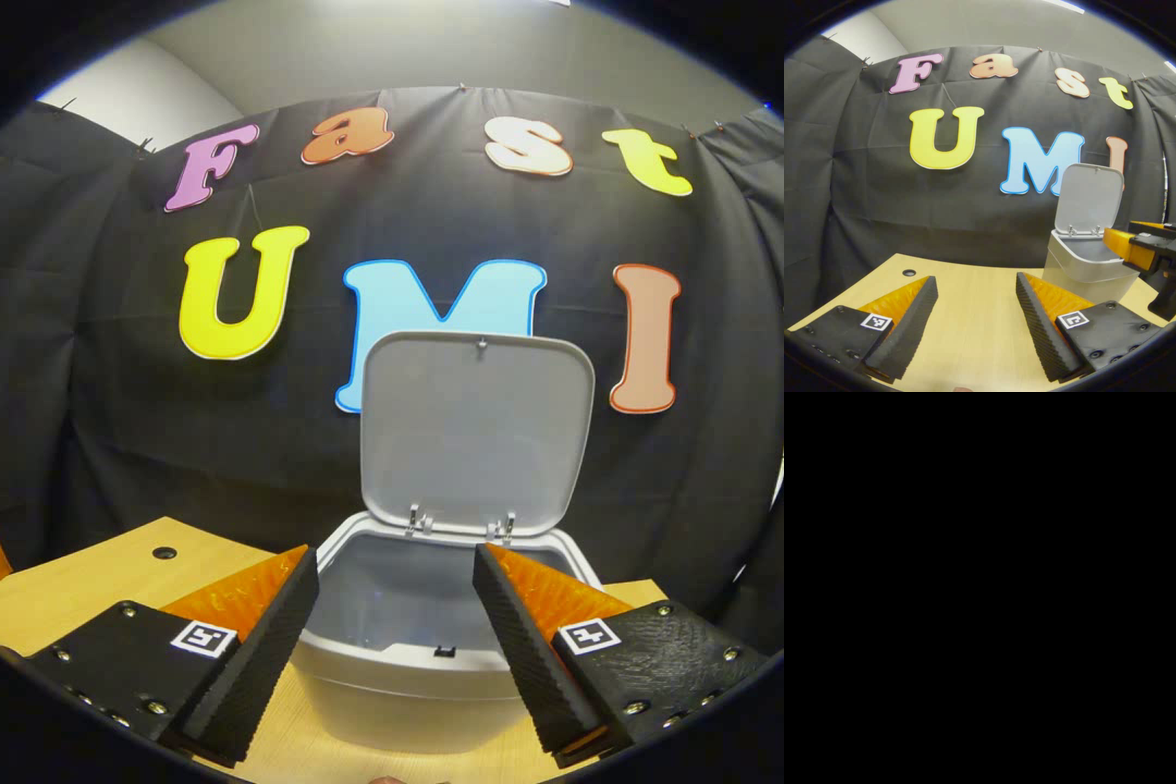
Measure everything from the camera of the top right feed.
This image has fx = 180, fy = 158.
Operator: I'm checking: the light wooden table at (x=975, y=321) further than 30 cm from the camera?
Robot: yep
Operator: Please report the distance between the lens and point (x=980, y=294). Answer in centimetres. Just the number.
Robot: 53.4
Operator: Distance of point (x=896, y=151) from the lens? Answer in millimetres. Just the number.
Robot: 742
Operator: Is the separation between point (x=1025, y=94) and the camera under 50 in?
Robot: yep
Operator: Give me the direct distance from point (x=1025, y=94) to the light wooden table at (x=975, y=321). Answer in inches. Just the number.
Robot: 40.9
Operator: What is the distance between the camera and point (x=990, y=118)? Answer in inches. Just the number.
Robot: 28.4
